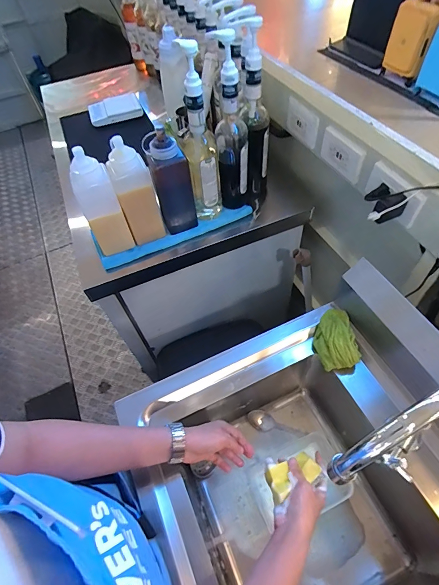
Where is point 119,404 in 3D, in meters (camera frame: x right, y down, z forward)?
(-0.179, 0.200, 0.582)

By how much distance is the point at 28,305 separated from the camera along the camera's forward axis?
5.670ft

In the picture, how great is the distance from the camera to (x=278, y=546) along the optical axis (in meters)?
0.408

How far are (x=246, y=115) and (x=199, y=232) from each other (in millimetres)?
288

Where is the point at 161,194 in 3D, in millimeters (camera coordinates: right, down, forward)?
(-137, -231, 765)

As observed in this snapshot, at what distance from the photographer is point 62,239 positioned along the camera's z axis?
6.678ft

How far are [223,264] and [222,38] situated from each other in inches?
19.10

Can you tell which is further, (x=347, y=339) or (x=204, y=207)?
(x=204, y=207)

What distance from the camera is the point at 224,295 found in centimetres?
101.3

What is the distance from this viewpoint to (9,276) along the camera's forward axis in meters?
1.868

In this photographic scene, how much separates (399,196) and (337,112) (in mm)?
511

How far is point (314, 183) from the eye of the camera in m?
0.879

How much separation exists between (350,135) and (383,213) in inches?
7.67

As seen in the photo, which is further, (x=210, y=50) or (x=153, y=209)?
(x=210, y=50)

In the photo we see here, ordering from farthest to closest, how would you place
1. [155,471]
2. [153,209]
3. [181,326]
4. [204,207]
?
1. [181,326]
2. [204,207]
3. [153,209]
4. [155,471]

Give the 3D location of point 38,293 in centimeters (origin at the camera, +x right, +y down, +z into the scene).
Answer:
(-99.2, 0.3, 179.0)

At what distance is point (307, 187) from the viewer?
0.894m

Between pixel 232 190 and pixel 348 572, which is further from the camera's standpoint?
pixel 232 190

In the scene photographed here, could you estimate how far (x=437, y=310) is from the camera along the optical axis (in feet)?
2.136

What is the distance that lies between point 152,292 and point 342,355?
0.500 m

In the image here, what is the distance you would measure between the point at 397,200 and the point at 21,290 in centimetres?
187.7

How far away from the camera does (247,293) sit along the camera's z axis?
3.464 ft

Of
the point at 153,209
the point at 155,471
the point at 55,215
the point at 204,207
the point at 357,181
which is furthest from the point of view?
the point at 55,215
